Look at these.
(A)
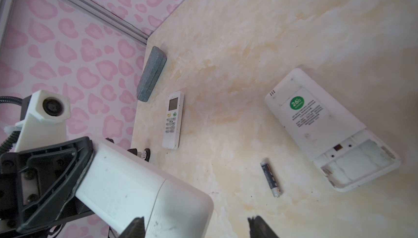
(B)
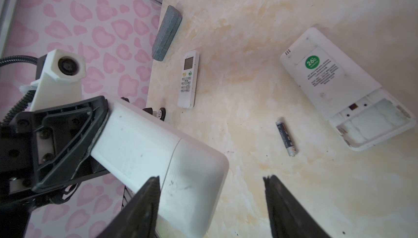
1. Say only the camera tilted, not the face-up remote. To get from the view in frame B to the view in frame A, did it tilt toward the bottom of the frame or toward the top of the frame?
toward the top of the frame
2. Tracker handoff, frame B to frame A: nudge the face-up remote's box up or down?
down
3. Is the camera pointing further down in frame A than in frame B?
no
